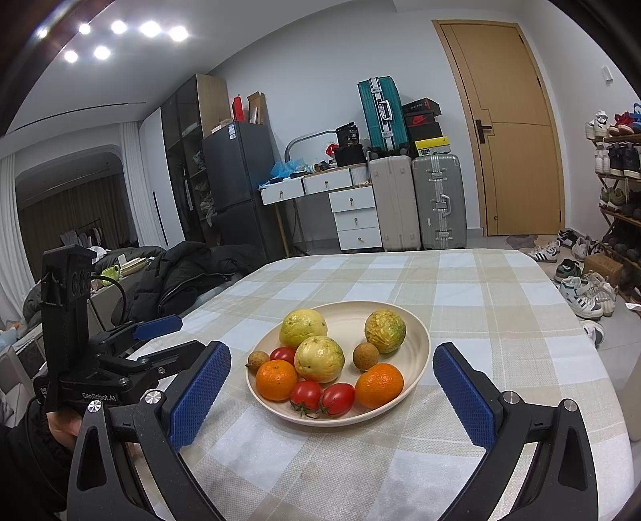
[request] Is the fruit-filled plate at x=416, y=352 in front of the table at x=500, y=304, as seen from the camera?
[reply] yes
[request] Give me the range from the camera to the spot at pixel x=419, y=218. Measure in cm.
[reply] 171.8 cm
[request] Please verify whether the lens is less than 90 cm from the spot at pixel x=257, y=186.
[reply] no
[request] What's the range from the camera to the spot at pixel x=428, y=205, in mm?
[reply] 1636 mm
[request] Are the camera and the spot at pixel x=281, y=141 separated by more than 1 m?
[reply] yes
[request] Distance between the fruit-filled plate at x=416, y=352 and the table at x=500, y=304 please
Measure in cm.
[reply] 16.5 cm
